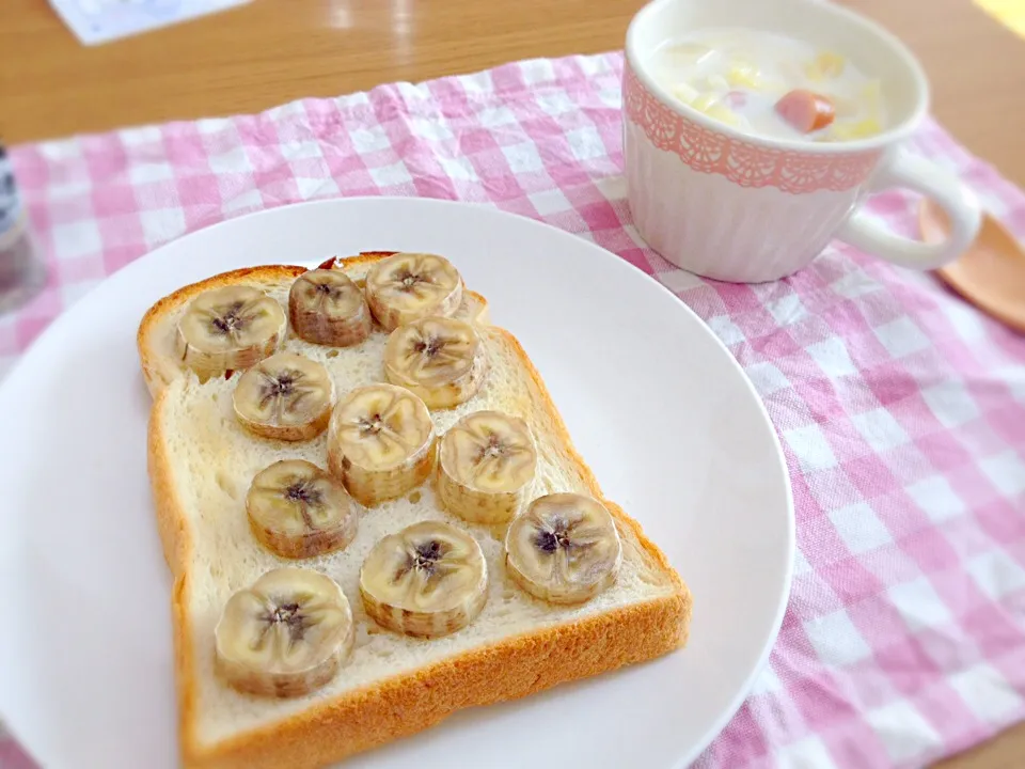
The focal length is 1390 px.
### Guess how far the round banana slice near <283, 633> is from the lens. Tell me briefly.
Estimated at 310 mm.

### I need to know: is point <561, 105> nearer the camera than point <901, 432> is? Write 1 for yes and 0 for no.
0

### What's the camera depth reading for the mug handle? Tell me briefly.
The depth is 401 mm.

